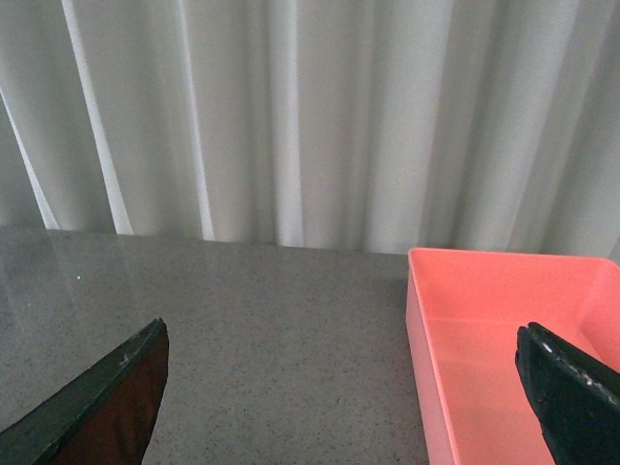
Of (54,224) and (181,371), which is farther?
(54,224)

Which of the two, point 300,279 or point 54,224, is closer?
point 300,279

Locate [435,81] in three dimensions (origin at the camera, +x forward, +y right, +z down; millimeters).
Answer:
(558, 166, -200)

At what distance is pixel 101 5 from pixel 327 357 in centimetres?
55.4

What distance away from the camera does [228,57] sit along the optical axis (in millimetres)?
602

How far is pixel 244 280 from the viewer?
0.634 meters

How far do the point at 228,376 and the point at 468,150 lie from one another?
0.475 m

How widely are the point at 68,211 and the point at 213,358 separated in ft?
1.551

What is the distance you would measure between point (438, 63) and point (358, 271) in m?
0.315

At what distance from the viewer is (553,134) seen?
1.908ft

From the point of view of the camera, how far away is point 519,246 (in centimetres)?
67.9

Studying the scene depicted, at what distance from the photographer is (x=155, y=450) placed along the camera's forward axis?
0.386 meters

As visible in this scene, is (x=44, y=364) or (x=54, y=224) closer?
(x=44, y=364)

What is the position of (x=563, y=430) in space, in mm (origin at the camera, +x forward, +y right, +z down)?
(84, 51, 40)

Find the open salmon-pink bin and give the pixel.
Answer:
(512,340)

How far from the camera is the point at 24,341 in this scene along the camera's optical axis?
0.517 m

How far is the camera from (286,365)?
482mm

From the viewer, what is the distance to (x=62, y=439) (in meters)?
0.062
